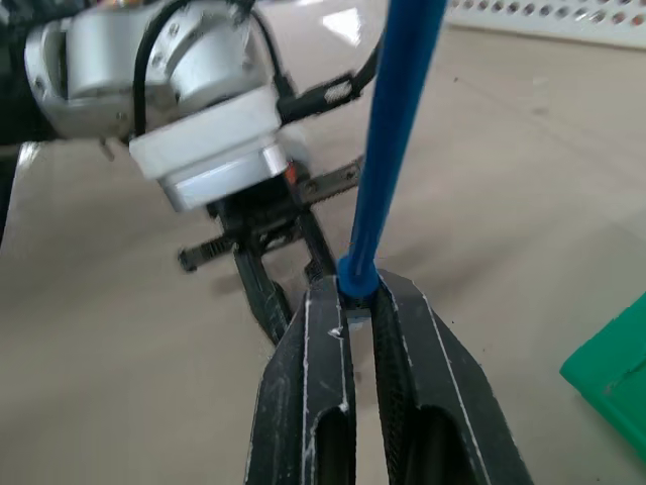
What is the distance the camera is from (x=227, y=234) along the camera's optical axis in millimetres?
186

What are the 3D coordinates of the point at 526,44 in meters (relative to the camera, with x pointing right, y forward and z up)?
(0.202, 0.379, 0.192)

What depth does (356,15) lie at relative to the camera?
1.623 ft

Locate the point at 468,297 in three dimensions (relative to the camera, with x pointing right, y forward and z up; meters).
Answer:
(0.077, 0.201, -0.028)

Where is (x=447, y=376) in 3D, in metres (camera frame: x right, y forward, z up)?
(0.021, 0.062, -0.021)

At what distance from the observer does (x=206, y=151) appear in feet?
0.440

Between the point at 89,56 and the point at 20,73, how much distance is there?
0.125 ft

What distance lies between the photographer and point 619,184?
0.242m

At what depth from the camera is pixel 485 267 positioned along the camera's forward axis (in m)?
0.212

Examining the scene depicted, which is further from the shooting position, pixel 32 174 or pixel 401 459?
pixel 32 174

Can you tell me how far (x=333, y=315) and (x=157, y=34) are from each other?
0.179m

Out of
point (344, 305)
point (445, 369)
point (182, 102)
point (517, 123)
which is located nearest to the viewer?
point (445, 369)

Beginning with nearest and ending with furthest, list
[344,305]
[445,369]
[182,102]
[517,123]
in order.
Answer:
[445,369] → [344,305] → [182,102] → [517,123]

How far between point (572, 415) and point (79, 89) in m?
0.271

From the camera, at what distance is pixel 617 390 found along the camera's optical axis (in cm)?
13.3

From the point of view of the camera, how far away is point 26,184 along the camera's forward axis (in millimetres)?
323

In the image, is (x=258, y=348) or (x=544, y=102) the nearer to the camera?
(x=258, y=348)

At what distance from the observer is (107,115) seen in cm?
21.4

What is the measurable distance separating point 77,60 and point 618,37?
43.2 cm

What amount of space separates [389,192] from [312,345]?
1.13 inches

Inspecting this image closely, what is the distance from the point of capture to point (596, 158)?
0.854 ft

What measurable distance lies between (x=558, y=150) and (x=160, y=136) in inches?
10.26

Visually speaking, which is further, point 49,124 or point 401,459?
point 49,124
